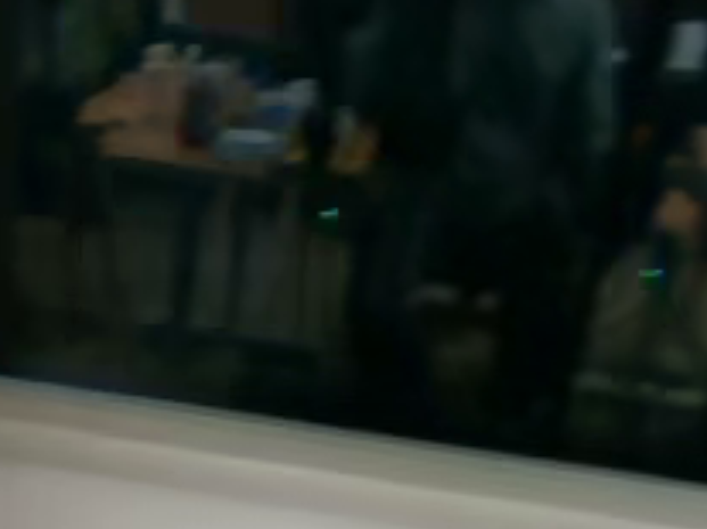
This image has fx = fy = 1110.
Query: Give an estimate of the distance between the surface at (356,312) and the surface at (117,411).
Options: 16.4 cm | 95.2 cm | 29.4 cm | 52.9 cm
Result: 16.4 cm
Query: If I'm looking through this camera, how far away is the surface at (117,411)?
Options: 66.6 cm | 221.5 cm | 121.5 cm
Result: 66.6 cm
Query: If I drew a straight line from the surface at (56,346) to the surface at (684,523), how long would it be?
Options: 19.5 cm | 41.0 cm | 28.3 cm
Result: 41.0 cm
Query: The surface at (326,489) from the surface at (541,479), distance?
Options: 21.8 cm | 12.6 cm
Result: 12.6 cm
